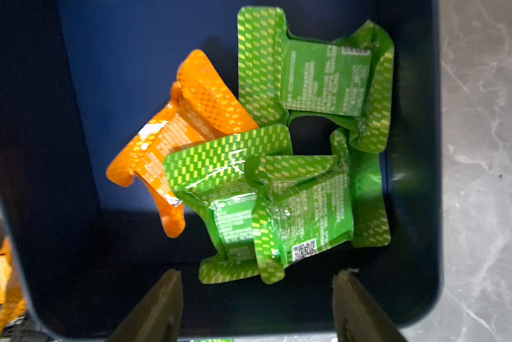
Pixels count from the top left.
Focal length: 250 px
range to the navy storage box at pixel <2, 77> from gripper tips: 142mm
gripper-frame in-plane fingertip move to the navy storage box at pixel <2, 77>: 117mm to the left, then 59mm up
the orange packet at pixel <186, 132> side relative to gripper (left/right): Left
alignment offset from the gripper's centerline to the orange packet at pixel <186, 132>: 38mm to the left, then 26mm up
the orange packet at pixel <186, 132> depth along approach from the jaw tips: 69mm
